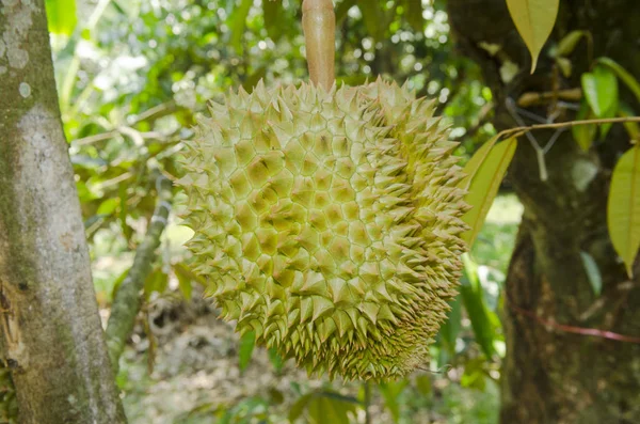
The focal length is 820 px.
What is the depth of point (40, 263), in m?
0.546
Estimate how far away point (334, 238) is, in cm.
55.4
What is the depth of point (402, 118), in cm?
60.0
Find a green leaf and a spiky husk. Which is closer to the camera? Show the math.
Green leaf: at (625, 207), depth ≈ 68.2 cm
Spiky husk: at (329, 223), depth ≈ 55.6 cm
Compare the depths: 55.6 < 68.2
Answer: spiky husk
